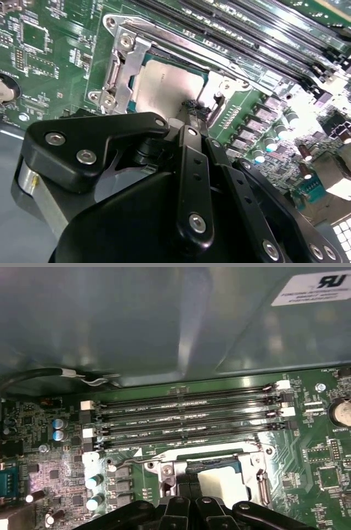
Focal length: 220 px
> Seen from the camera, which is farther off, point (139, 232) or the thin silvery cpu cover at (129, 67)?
the thin silvery cpu cover at (129, 67)
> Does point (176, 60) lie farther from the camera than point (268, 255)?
yes
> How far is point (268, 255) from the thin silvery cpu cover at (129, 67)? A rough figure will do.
12 cm
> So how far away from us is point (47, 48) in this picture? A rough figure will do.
14 cm
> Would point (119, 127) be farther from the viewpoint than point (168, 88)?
no
